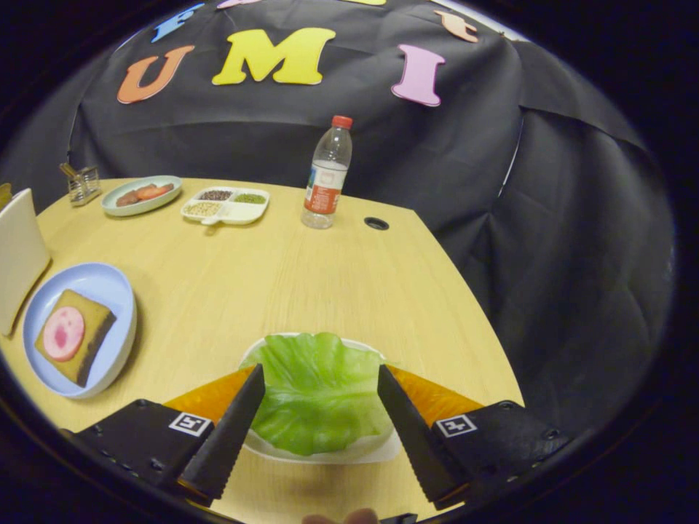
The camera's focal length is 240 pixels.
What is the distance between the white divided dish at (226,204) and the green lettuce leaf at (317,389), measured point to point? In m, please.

The vector from the white divided dish at (226,204) to the green lettuce leaf at (317,389) has a length of 0.415 m.

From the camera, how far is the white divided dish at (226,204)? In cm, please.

From where the picture was taken, the white divided dish at (226,204) is about 40.5 cm away.

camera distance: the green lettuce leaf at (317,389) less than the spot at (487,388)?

Yes.

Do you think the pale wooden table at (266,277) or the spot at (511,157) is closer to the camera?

Comparing the pale wooden table at (266,277) with the spot at (511,157), the nearer to the camera is the pale wooden table at (266,277).

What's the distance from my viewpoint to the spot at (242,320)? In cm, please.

The camera is separated from the spot at (242,320) by 22.4 cm.

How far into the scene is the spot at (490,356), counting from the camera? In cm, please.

The depth of the spot at (490,356) is 24.6 cm.

